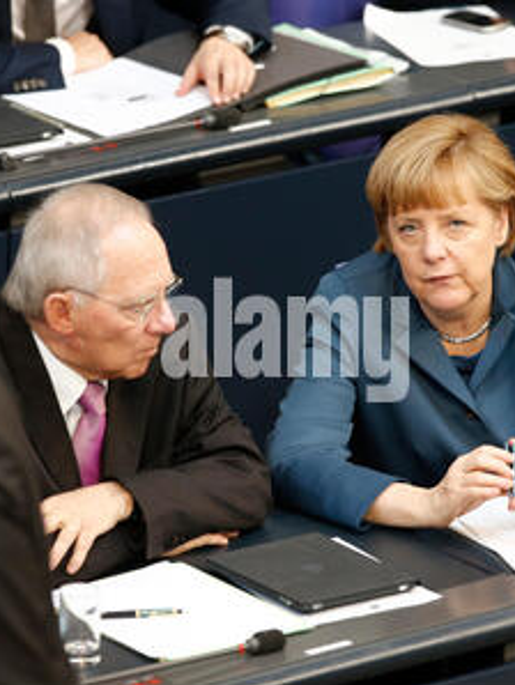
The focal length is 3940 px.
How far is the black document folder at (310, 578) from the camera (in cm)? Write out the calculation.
Edge pixels: (203, 564), (417, 583)
Real size across the line of sight: about 31.4 cm
Apparent size = sqrt((417 - 203)^2 + (583 - 564)^2) = 215 px
Depth = focal length * real size / apparent size = 3940 * 31.4 / 215 = 575.4 cm
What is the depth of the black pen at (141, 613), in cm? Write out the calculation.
Edge pixels: (99, 615), (183, 611)
Real size across the line of sight: about 11.8 cm
Apparent size = sqrt((183 - 99)^2 + (615 - 611)^2) = 84 px
Depth = focal length * real size / apparent size = 3940 * 11.8 / 84 = 553.5 cm
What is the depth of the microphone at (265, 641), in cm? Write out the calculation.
Edge pixels: (239, 647), (286, 639)
Real size across the line of sight: about 6.4 cm
Apparent size = sqrt((286 - 239)^2 + (647 - 639)^2) = 48 px
Depth = focal length * real size / apparent size = 3940 * 6.4 / 48 = 525.3 cm
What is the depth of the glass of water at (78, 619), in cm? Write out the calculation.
Edge pixels: (73, 584), (85, 665)
Real size across the line of sight: about 10.9 cm
Apparent size = sqrt((85 - 73)^2 + (665 - 584)^2) = 82 px
Depth = focal length * real size / apparent size = 3940 * 10.9 / 82 = 523.7 cm
